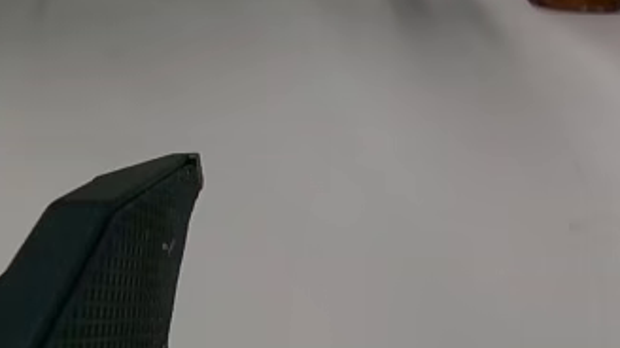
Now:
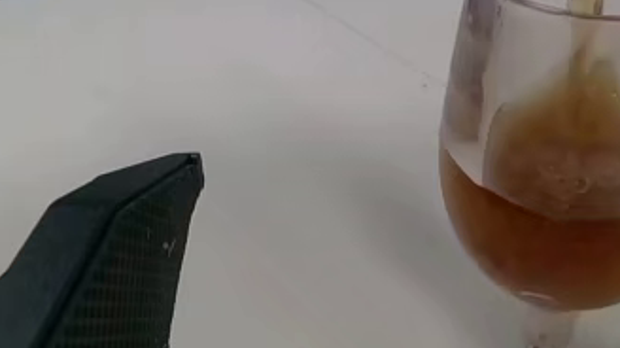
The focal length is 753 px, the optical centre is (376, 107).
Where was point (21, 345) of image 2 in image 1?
on the gripper
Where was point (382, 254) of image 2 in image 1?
[609, 100]
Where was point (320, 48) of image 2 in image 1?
out of view
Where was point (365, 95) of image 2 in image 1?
out of view
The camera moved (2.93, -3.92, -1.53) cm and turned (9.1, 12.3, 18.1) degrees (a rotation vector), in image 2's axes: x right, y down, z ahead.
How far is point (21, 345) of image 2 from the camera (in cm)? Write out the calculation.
Same point in image 1: it moves with the camera, so can't triangulate
Depth by eye: about 6.0 cm
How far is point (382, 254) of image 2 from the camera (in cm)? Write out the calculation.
Same point in image 1: (609, 100)
Lens distortion: small
With the camera's turn undone = (609, 100) rotated by (-9.1, -12.3, -18.1) degrees = (449, 172)
Parallax in y = 172 - 254 = -82 px
Pixels from centre = 172 - 107 = 65 px
Depth = (focal length * move down - pixels from centre * move ahead) / parallax = (753 * (-3.92) - 65 * (-1.53)) / (-82) = (-2951.76 - (-99.45)) / (-82) = -2852.31 / (-82) = 34.8 cm
